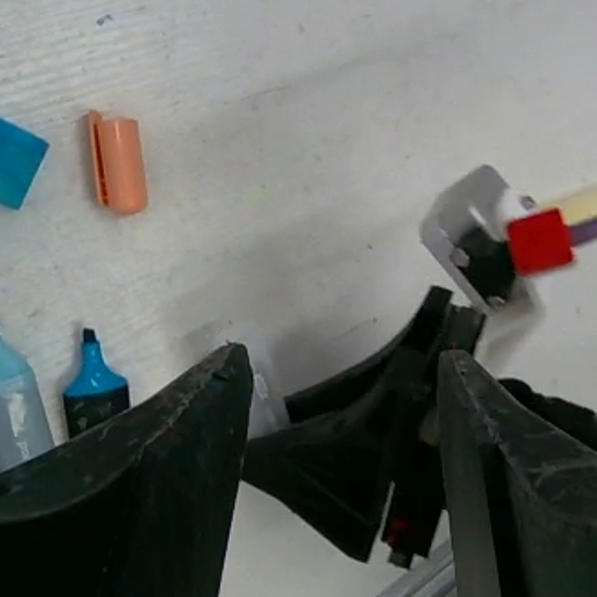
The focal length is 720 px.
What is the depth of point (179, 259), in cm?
33.5
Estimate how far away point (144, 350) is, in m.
0.331
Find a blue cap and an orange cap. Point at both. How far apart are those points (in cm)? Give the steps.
Blue cap: at (2, 159), depth ≈ 28.1 cm
Orange cap: at (115, 141), depth ≈ 29.6 cm
Gap in the image plane ≈ 4.1 cm
Depth gap = 29.6 - 28.1 = 1.5 cm
Distance = sqrt(gap in the image plane^2 + depth gap^2) = sqrt(4.1^2 + 1.5^2) = 4.4 cm
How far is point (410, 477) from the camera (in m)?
0.272
